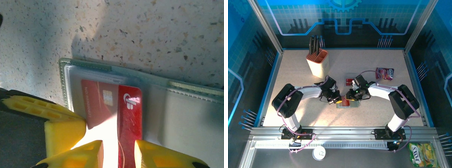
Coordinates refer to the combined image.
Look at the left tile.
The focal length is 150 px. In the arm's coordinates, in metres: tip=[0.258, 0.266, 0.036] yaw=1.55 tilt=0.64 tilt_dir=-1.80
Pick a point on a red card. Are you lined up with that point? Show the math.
Red card: pixel (129, 114)
Where the gripper would land if lowered vertically: (129, 137)
Offset right in the picture ≈ 0.001 m
Offset up in the picture ≈ 0.018 m
Picture right, in the arm's axes = (cos(yaw), sin(yaw)) = (cos(1.55), sin(1.55)) = (0.021, 1.000)
Picture up, in the arm's axes = (-sin(yaw), cos(yaw)) = (-1.000, 0.021)
Move = offset right * picture right + offset up * picture up = 0.001 * (0.021, 1.000) + 0.018 * (-1.000, 0.021) = (-0.018, 0.001) m
Target = tip + move = (0.258, 0.266) + (-0.018, 0.001) = (0.240, 0.267) m
Distance to move = sqrt((-0.018)^2 + 0.001^2) = 0.018 m
Lined up (within 0.02 m)? 0.018 < 0.02, so yes
